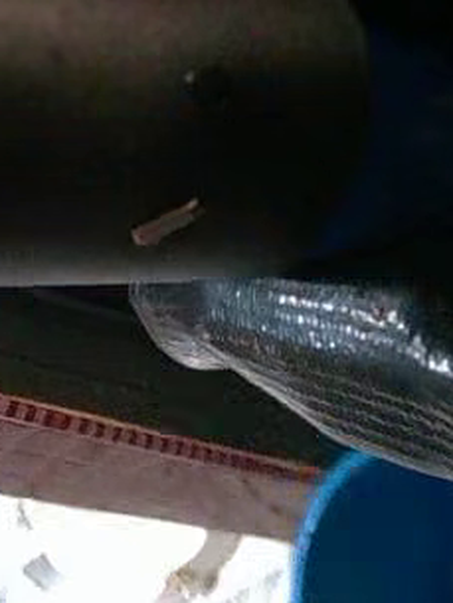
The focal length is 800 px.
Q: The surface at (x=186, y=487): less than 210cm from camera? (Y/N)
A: Y
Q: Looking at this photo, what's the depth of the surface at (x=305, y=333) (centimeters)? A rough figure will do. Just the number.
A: 6
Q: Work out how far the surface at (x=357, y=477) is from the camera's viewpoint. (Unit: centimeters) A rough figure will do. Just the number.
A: 81
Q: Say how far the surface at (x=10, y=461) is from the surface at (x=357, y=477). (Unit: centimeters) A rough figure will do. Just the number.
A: 34
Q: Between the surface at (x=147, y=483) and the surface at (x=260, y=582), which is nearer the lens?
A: surface at (x=147, y=483)
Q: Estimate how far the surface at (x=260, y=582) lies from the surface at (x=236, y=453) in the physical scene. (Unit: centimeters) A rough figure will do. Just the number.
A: 34
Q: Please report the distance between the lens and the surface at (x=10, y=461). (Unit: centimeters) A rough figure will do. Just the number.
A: 80
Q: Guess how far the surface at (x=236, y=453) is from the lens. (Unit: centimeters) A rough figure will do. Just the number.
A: 90
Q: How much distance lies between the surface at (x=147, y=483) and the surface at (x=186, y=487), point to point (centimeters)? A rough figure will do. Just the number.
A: 5
